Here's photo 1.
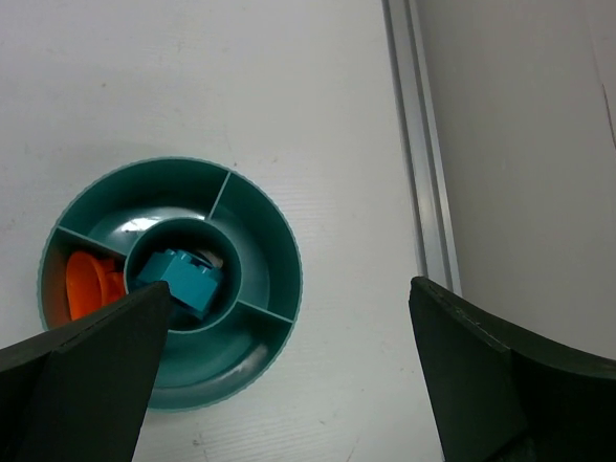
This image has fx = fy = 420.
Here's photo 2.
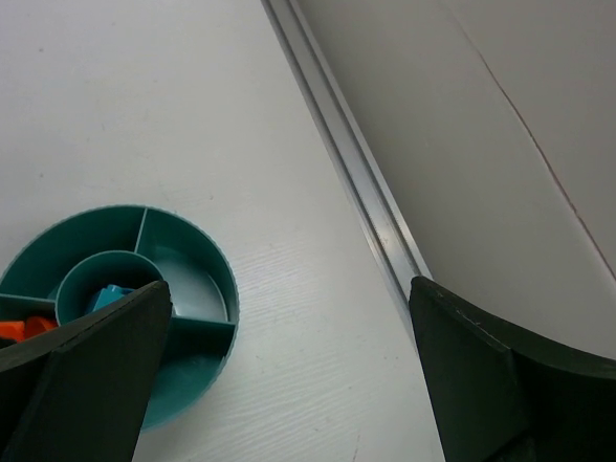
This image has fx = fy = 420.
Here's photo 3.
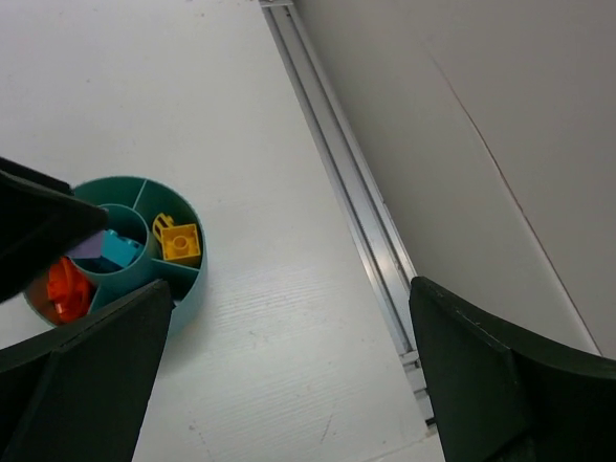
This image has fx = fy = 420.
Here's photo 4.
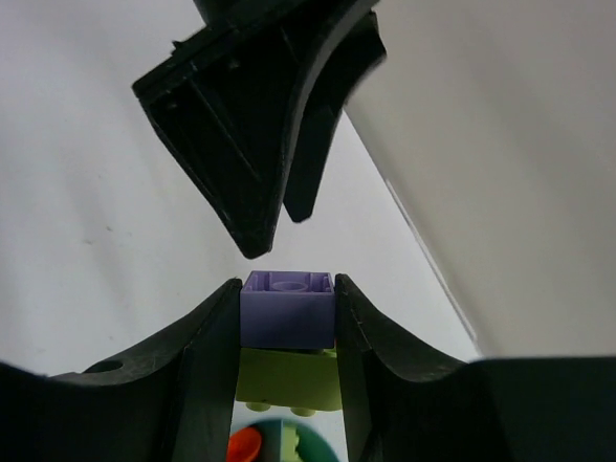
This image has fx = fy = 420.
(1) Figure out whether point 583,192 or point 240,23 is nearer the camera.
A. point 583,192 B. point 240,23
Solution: B
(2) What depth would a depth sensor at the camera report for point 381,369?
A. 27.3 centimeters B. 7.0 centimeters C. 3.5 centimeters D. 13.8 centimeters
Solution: B
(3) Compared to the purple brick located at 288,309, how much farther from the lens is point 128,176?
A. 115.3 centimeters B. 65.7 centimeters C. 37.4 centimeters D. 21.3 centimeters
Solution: C
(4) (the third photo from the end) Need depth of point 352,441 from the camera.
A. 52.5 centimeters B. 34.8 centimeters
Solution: B
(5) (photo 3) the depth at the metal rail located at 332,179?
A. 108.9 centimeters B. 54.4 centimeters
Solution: B
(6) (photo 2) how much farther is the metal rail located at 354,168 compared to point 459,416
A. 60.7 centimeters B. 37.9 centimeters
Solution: B
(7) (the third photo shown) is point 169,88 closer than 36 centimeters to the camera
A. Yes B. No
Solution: B
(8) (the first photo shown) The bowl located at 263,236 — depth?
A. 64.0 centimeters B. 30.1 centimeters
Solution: B
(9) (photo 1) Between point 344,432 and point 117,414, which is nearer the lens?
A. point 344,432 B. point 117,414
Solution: B
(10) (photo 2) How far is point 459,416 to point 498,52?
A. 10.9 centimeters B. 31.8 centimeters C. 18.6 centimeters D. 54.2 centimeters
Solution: B
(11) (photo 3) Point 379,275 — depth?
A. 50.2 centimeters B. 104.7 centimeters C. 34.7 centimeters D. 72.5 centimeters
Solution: A
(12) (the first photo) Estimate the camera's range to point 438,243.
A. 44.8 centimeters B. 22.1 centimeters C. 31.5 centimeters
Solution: A
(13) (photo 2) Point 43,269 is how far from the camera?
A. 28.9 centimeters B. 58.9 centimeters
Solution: A
